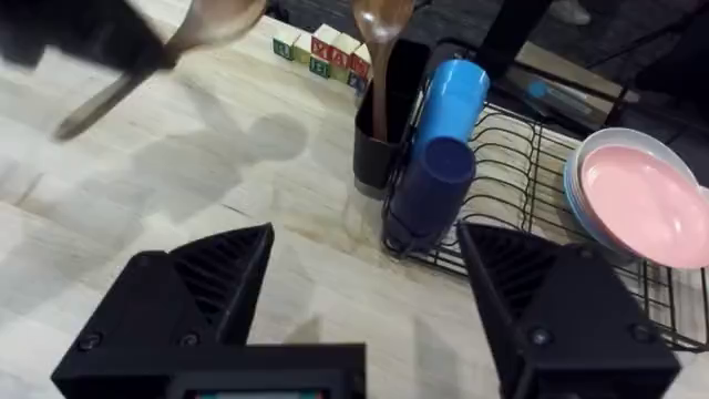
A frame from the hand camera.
the spot at pixel (278,16) depth value: 175.2 cm
camera depth of the spot at pixel (448,365): 43.8 cm
depth at the spot at pixel (43,152): 47.2 cm
